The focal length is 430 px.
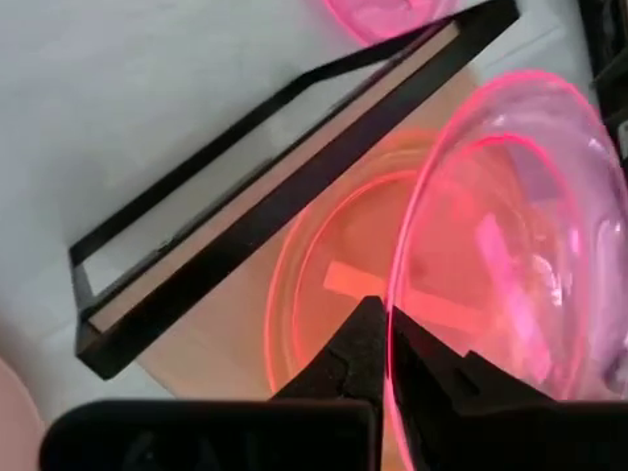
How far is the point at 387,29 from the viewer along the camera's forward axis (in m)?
0.357

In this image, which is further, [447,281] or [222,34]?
[222,34]

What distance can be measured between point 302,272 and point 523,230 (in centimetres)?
8.8

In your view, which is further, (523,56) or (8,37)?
(523,56)

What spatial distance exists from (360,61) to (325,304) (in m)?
0.164

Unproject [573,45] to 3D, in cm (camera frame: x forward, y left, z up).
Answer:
(48.2, -30.4, 22.3)

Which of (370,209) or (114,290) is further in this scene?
(370,209)

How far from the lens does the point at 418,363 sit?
72 millimetres

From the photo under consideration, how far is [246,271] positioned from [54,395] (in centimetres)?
18.3

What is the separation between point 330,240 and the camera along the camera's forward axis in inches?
7.03

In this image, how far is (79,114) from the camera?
259 mm

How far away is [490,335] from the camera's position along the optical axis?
0.116m

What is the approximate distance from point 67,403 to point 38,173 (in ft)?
0.459

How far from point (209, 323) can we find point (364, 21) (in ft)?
0.944

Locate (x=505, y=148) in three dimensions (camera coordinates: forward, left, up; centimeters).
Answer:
(11.8, -5.5, 2.5)

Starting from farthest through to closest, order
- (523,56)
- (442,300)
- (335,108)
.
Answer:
(523,56) → (335,108) → (442,300)

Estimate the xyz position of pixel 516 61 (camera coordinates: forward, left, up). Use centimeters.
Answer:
(43.8, -21.4, 18.4)

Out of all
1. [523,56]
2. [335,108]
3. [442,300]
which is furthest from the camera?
[523,56]

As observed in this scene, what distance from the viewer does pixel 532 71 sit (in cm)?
45.0

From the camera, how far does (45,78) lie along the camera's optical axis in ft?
0.818

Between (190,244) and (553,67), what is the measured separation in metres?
0.494

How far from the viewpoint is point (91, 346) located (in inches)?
4.38

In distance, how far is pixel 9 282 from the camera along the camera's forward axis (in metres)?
0.250
